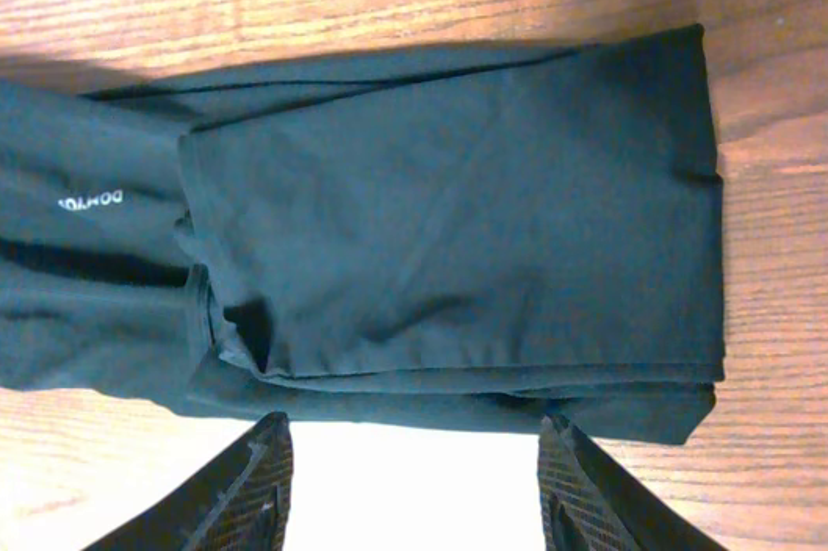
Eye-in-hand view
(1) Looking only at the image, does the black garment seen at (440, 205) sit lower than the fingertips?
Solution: nope
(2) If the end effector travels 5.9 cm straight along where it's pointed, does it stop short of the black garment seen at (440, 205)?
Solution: yep
